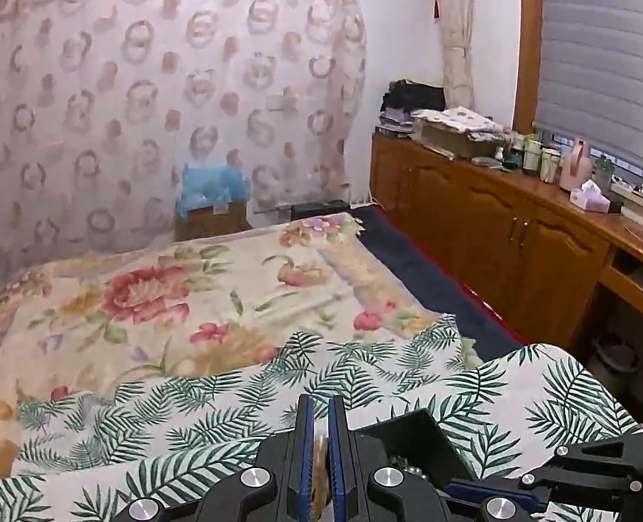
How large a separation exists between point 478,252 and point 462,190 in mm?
295

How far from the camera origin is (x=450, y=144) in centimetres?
159.7

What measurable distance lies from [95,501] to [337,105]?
2.069 meters

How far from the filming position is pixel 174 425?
21.06 inches

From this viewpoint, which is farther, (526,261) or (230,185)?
(230,185)

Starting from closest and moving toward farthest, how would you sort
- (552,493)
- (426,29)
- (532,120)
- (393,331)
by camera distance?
(552,493), (393,331), (532,120), (426,29)

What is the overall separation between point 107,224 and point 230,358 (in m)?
1.425

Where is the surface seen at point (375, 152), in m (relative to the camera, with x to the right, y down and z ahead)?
(0.328, -0.681, 2.151)

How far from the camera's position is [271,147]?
1.926 m

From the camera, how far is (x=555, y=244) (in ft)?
3.758

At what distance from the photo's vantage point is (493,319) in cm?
87.6

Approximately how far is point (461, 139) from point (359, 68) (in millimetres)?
782

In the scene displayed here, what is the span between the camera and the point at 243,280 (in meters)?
1.037

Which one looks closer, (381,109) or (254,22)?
(254,22)

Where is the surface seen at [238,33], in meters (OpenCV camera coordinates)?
(-0.418, -1.206, 1.579)

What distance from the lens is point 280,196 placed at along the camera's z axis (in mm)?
2050

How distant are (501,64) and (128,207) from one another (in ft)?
7.024

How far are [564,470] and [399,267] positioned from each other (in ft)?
3.248

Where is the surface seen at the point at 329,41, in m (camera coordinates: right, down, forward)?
(0.041, -1.238, 1.751)

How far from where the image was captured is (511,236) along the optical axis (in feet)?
4.383

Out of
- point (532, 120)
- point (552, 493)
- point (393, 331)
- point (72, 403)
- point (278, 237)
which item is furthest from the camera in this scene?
point (532, 120)

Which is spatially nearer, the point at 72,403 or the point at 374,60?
the point at 72,403

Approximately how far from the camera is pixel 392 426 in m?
0.227
